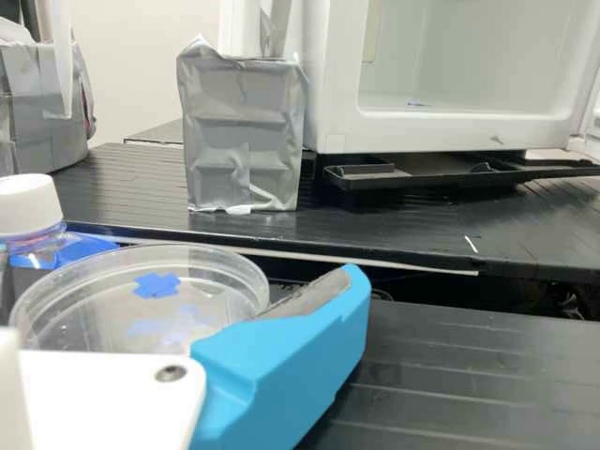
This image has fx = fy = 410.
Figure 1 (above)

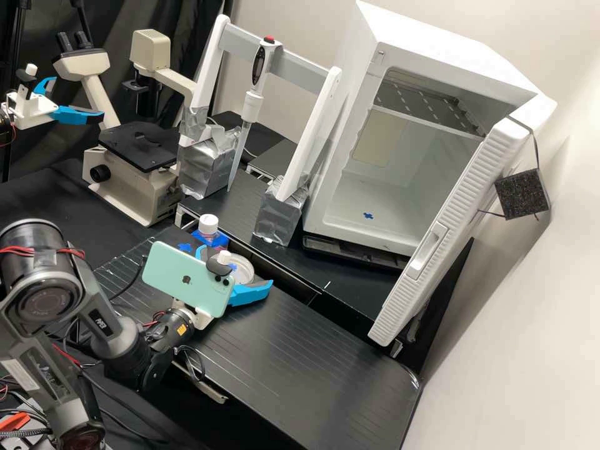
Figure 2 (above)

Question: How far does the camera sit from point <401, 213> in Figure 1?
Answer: 0.337 metres

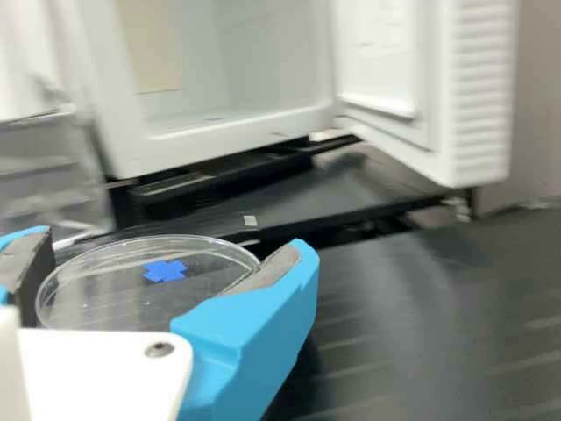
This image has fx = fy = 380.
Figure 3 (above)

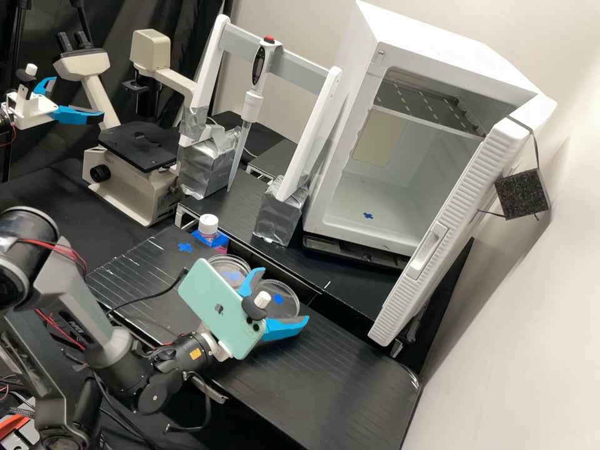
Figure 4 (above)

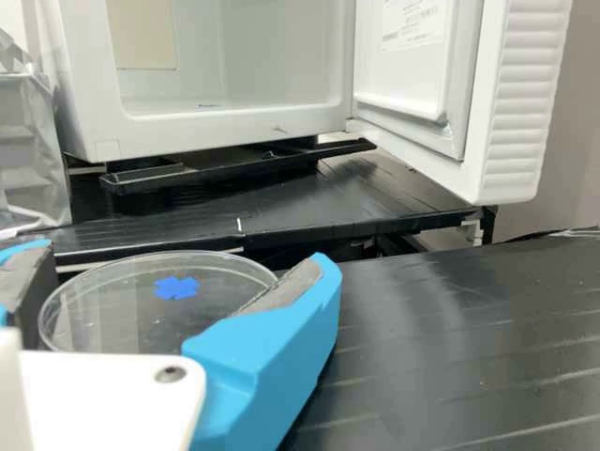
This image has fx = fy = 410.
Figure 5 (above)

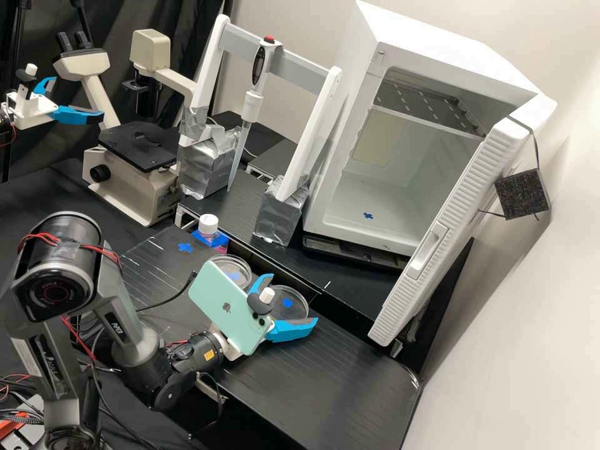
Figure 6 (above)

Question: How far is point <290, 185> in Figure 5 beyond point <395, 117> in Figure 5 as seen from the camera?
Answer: 0.055 metres

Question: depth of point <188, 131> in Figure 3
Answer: 0.415 metres

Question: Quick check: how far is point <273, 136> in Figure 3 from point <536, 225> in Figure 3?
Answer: 0.312 metres

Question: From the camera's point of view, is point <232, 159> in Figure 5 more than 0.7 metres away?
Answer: No

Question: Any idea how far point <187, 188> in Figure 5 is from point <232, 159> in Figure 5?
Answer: 0.062 metres

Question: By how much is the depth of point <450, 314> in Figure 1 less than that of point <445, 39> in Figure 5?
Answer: 0.057 metres

